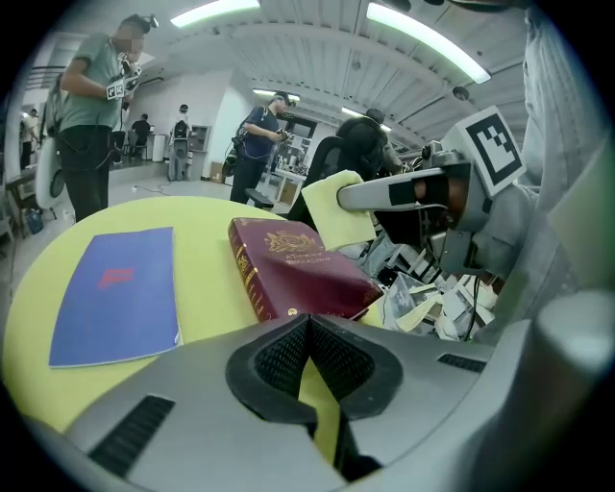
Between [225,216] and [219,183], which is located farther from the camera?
[219,183]

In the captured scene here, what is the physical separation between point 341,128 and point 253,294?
2.314 feet

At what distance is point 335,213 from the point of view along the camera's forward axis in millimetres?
163

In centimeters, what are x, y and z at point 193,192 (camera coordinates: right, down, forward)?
(-217.1, -97.1, 229.6)

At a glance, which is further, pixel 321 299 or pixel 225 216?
pixel 225 216

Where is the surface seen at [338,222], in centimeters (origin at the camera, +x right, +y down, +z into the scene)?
(3.7, -2.4, 16.3)

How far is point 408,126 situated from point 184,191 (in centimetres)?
537.9

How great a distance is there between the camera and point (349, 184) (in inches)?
6.01

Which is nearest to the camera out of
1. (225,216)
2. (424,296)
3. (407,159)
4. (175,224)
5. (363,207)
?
(363,207)

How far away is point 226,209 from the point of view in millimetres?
368

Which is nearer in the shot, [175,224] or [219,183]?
[175,224]

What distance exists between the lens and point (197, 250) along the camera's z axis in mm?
197

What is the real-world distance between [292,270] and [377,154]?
743 millimetres

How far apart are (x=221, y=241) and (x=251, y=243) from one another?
8.8 centimetres

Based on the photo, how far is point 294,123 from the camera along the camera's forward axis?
4.067 metres

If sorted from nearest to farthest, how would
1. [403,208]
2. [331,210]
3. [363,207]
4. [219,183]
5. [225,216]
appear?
[403,208]
[363,207]
[331,210]
[225,216]
[219,183]

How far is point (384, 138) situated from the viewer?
23.13 inches

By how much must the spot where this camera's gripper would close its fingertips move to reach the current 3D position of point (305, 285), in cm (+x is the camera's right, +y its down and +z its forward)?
(-1.0, -0.4, 5.3)

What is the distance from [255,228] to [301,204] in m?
0.457

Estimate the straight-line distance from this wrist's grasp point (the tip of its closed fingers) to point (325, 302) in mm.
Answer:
47

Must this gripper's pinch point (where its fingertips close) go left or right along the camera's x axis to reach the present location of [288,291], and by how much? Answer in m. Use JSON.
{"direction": "left", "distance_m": 0.027}

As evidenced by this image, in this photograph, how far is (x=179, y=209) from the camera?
275 millimetres

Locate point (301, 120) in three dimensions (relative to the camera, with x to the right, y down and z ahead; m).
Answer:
(-0.181, -4.108, 4.010)

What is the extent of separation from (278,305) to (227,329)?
0.060m

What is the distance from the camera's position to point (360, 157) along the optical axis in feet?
2.002

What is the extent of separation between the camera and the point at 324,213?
0.554 feet

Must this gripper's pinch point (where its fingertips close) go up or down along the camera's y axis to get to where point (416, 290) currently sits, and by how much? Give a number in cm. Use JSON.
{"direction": "down", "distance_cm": 43.1}
